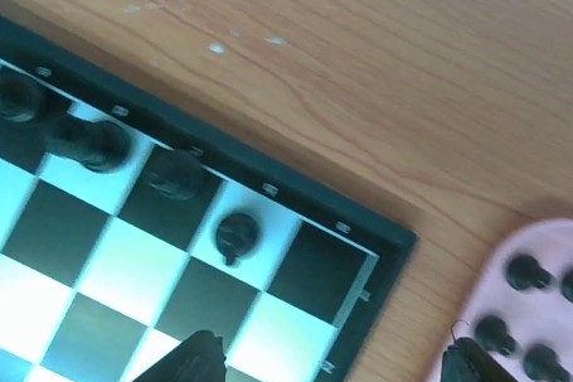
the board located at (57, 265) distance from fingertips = 13.5 cm.
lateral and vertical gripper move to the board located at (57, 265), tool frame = Left 10.5 cm, down 3.3 cm.
